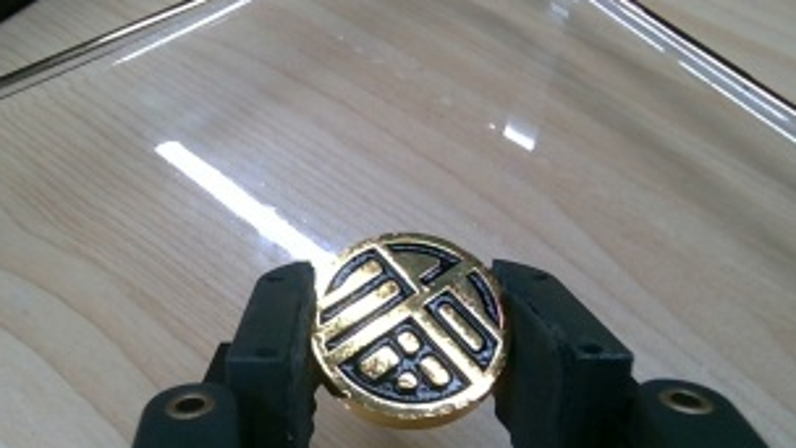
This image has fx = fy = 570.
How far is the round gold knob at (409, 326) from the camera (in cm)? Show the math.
Actual size ≈ 3.1 cm
Edge pixels: (409, 234), (409, 425)
Size in pixels = 425 − 234 = 191 px
Distance = focal length × actual size / size in pixels = 570 × 3.1 / 191 = 9.3 cm
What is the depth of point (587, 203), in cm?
16.5
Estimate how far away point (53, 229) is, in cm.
16.1
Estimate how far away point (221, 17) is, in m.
0.20
